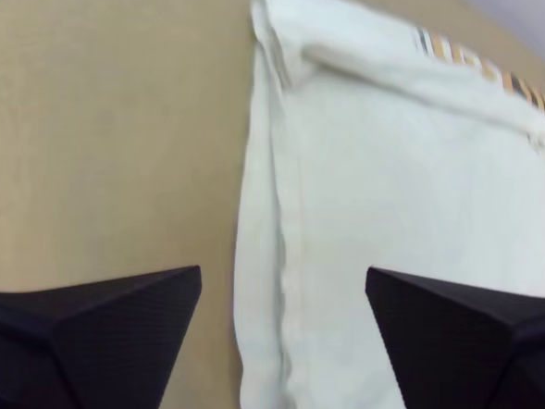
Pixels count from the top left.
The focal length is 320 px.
What's the depth of the surface at (x=294, y=151) in this frame? Use a full sentence.

The distance between the lens and the surface at (x=294, y=151) is 23.3 centimeters.

what is distance of the surface at (x=290, y=217) to the camera
Use a full sentence.

From where the picture was taken, the surface at (x=290, y=217) is about 22.3 centimeters away.

what's the real distance the surface at (x=538, y=280) to the surface at (x=306, y=170)
Use a full sentence.

The distance of the surface at (x=538, y=280) from the surface at (x=306, y=170) is about 35.1 centimeters.

How far from the surface at (x=353, y=372) is the surface at (x=290, y=217)? Use a full sentence.

The distance of the surface at (x=290, y=217) from the surface at (x=353, y=372) is about 12.8 centimeters.

How far apart, point to point, are the surface at (x=55, y=238) and the surface at (x=294, y=151)? Use a full sentence.

The Euclidean distance from the surface at (x=55, y=238) to the surface at (x=294, y=151) measures 18.1 centimeters.

Work out which of the surface at (x=55, y=238) and the surface at (x=353, y=372) is closer to the camera. Use a full sentence.

Looking at the surface at (x=55, y=238) and the surface at (x=353, y=372), the camera sits closer to the surface at (x=55, y=238).

I need to know which of the surface at (x=538, y=280) and the surface at (x=306, y=170) is farther from the camera. Use a full sentence.

Between the surface at (x=538, y=280) and the surface at (x=306, y=170), the more distant from the lens is the surface at (x=538, y=280).

